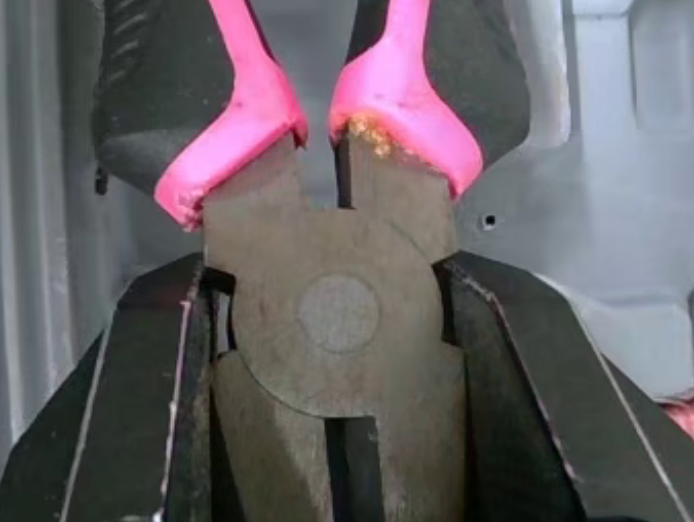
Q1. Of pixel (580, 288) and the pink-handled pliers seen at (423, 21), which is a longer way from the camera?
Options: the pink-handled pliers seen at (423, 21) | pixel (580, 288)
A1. pixel (580, 288)

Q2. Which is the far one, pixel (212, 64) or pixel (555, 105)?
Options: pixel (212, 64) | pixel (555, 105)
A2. pixel (555, 105)

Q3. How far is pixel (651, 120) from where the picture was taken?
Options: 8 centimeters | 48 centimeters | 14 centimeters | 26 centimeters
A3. 14 centimeters

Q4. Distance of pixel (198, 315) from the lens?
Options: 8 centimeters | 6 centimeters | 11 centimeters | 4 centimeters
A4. 8 centimeters

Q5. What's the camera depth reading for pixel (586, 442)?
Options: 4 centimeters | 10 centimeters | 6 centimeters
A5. 6 centimeters

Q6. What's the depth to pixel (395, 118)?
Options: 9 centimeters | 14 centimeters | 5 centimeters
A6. 9 centimeters

